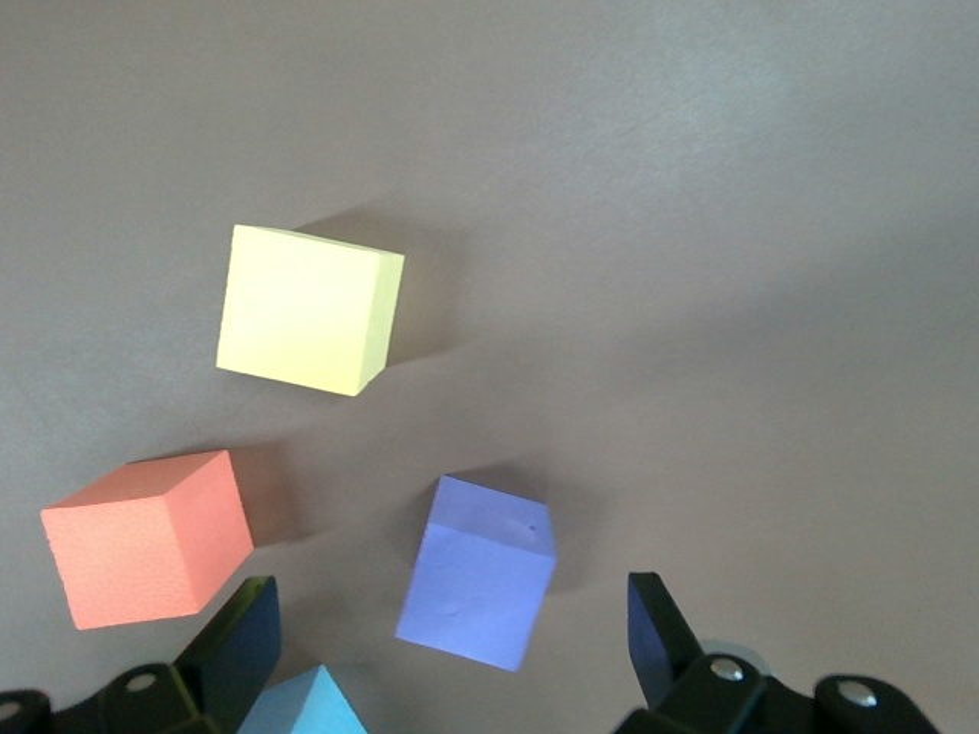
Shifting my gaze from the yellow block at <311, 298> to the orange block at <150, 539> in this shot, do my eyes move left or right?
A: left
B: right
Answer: A: left
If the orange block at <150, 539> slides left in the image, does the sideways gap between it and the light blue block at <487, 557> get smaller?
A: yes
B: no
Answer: B: no
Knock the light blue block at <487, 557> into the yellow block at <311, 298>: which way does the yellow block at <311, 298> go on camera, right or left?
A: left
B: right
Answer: A: left
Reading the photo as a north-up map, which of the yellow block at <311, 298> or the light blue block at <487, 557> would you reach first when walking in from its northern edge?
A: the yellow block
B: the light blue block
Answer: A: the yellow block
